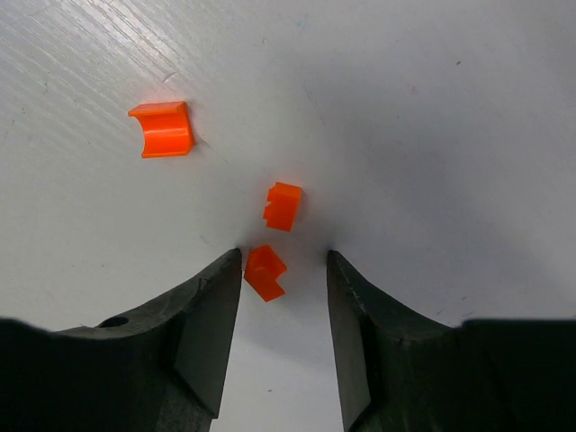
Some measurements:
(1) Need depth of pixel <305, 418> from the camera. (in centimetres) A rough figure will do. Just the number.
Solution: 22
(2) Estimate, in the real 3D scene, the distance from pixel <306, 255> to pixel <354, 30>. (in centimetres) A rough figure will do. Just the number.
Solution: 9
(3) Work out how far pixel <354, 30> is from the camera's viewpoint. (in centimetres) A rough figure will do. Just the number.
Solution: 10
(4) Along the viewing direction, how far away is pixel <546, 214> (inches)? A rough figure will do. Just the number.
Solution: 5
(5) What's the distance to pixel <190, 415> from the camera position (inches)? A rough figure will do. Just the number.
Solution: 3
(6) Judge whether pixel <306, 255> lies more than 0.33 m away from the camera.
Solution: no
